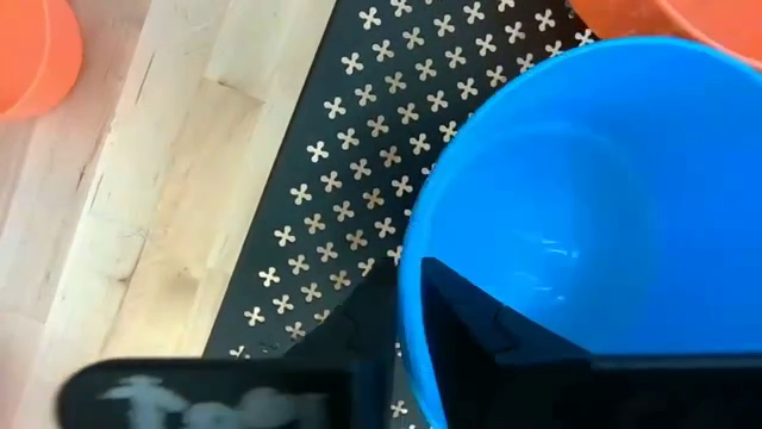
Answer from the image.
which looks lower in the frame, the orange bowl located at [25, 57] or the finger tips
the finger tips

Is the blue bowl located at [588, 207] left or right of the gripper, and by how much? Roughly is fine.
right: 6 centimeters

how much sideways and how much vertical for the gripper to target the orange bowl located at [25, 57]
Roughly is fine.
left: 23 centimeters, up: 6 centimeters

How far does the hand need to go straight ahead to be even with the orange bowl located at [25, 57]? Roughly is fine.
about 17 centimeters

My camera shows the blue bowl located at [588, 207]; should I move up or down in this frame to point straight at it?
up

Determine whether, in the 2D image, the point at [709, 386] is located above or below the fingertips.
below

